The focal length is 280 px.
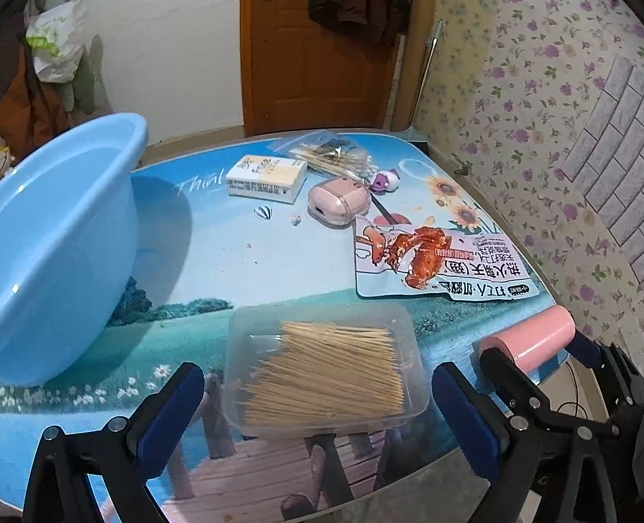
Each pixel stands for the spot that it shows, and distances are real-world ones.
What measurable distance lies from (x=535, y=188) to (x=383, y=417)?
1178mm

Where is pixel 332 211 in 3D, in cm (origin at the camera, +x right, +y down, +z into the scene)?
(0.8, -3.8, 20.6)

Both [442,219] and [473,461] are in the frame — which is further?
[442,219]

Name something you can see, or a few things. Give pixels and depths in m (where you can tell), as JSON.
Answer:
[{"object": "snack packet", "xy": [440, 263], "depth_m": 0.198}, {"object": "blue plastic basin", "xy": [45, 250]}, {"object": "table", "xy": [211, 268], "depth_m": 0.185}, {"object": "tissue pack", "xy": [267, 178], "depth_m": 0.225}, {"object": "pink case", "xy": [339, 198], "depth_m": 0.204}, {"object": "small purple toy", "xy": [386, 180], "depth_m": 0.247}]

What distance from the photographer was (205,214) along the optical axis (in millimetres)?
223

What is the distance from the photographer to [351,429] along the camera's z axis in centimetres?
12.2

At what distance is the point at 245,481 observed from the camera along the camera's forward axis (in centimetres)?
9.9

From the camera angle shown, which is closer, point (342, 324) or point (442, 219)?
point (342, 324)

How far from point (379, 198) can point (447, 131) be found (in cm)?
135.3

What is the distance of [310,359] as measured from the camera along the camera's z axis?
0.14 m

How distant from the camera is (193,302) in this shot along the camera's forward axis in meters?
0.17

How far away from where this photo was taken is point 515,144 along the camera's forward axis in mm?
888

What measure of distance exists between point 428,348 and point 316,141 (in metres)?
0.23

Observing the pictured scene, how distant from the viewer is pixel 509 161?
95.2 centimetres

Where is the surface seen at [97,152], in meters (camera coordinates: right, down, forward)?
(-0.200, -0.105, 0.173)

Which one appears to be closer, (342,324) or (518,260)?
(342,324)

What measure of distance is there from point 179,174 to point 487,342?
320 millimetres

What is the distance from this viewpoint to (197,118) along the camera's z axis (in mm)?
1282
